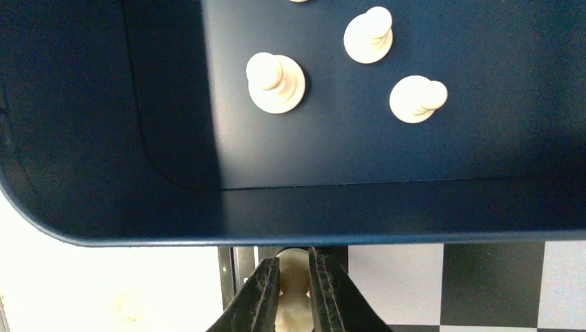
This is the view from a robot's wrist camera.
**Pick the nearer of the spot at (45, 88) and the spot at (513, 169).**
the spot at (45, 88)

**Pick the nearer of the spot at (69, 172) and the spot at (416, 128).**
the spot at (69, 172)

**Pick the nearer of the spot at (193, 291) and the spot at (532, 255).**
the spot at (532, 255)

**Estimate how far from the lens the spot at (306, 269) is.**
9.7 centimeters

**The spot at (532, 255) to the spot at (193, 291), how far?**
12.9 centimeters

